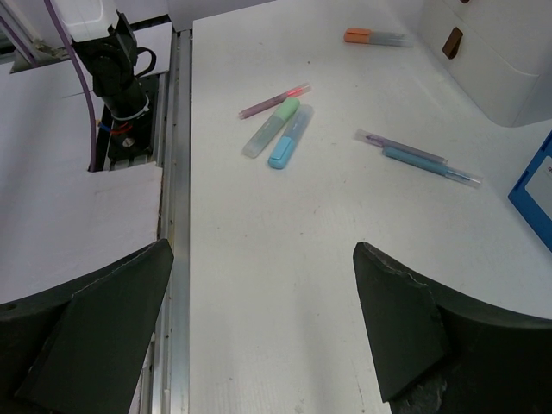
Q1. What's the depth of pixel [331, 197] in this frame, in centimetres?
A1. Maybe 41.3 centimetres.

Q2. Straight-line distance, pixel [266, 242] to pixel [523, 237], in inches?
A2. About 10.7 inches, straight-line.

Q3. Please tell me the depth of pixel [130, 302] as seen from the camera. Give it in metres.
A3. Maybe 0.108 metres.

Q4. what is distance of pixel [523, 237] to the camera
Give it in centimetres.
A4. Close to 34.6 centimetres.

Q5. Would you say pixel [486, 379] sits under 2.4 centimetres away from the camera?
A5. no

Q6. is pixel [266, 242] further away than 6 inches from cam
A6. yes

